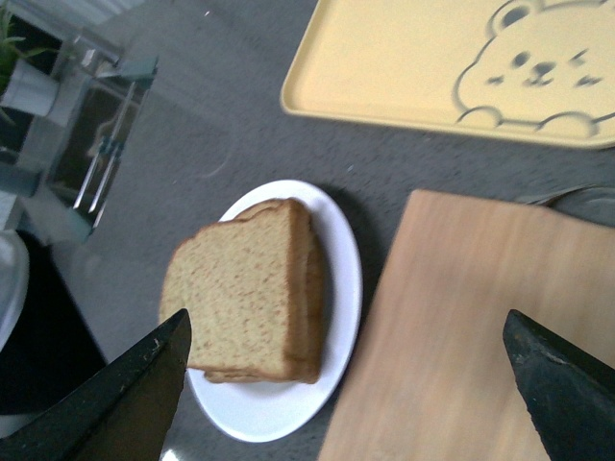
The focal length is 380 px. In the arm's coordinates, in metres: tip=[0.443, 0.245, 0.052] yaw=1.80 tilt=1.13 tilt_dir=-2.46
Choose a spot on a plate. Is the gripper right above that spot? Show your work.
Plate: at (255, 412)
Spot straight below the gripper: (500, 362)
Offset right in the image ≈ -0.164 m
Offset up in the image ≈ -0.025 m
Image right, in the arm's axes = (cos(yaw), sin(yaw)) = (cos(1.80), sin(1.80)) = (-0.227, 0.974)
Image up, in the arm's axes = (-sin(yaw), cos(yaw)) = (-0.974, -0.227)
Move = offset right · image right + offset up · image up = -0.164 · (-0.227, 0.974) + (-0.025) · (-0.974, -0.227) = (0.062, -0.154) m
Target = tip + move = (0.443, 0.245) + (0.062, -0.154) = (0.505, 0.091) m
Length of the move = √(0.062² + (-0.154)²) = 0.166 m
Lined up (within 0.02 m)? 0.166 ≥ 0.02, so no
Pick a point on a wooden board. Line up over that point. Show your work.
Wooden board: at (430, 394)
Spot straight below the gripper: (500, 362)
Offset right in the image ≈ -0.038 m
Offset up in the image ≈ -0.015 m
Image right, in the arm's axes = (cos(yaw), sin(yaw)) = (cos(1.80), sin(1.80)) = (-0.227, 0.974)
Image up, in the arm's axes = (-sin(yaw), cos(yaw)) = (-0.974, -0.227)
Move = offset right · image right + offset up · image up = -0.038 · (-0.227, 0.974) + (-0.015) · (-0.974, -0.227) = (0.023, -0.034) m
Target = tip + move = (0.443, 0.245) + (0.023, -0.034) = (0.466, 0.211) m
Length of the move = √(0.023² + (-0.034)²) = 0.041 m
Already lined up (within 0.02 m)? 0.041 ≥ 0.02, so no
